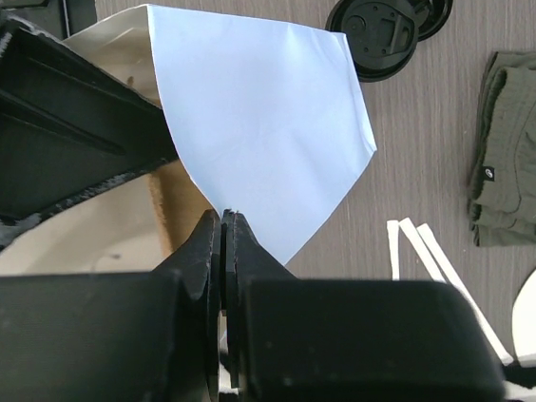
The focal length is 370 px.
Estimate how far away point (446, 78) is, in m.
0.453
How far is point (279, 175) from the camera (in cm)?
18.8
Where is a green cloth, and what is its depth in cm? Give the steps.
Location: (503, 200)
Edge pixels: (502, 53), (502, 244)
Span in pixels = 244 - 53 = 191 px
Physical span ≈ 23.8 cm
Distance = focal length * physical span / span in pixels = 370 * 23.8 / 191 = 46.1 cm
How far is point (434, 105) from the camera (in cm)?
45.7
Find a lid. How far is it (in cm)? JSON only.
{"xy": [374, 14], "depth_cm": 34.1}
